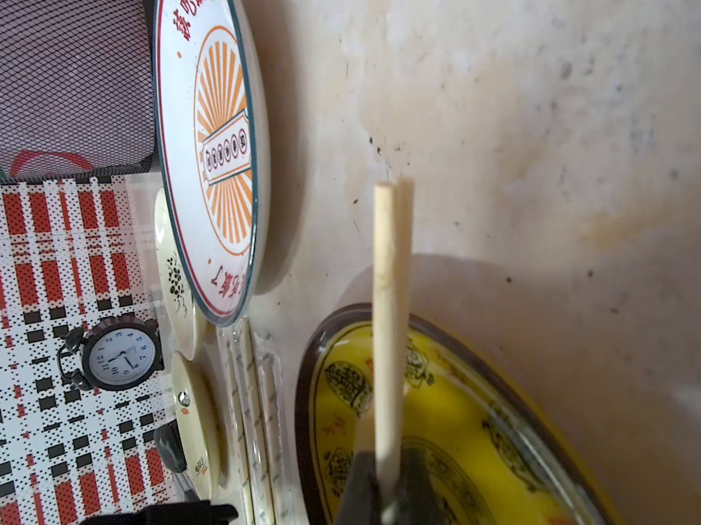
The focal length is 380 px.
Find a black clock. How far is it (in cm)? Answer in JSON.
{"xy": [116, 347], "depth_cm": 61.3}
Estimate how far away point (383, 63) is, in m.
0.13
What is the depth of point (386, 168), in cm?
13.5
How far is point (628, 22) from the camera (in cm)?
7.4
